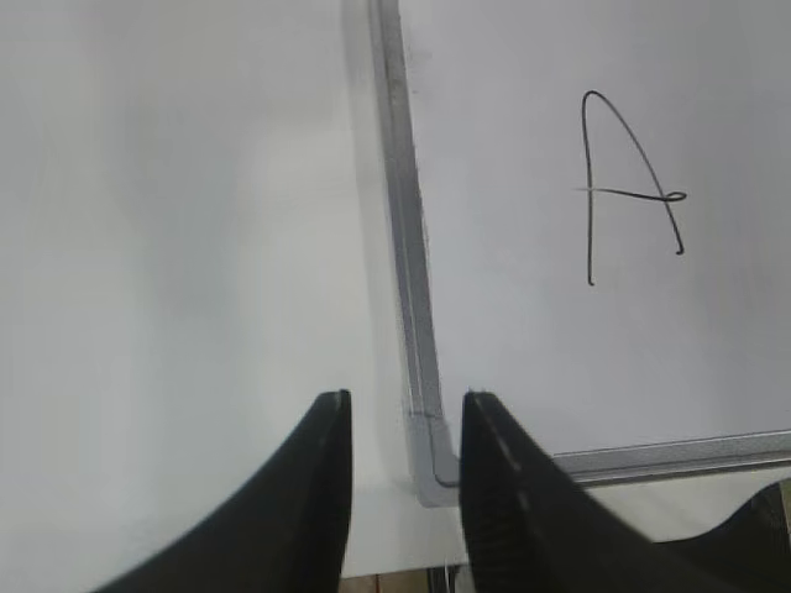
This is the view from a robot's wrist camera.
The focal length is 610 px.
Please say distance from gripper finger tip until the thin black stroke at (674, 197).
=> about 10.6 in
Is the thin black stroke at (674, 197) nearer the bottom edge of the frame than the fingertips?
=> no
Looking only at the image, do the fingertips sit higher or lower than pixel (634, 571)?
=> higher
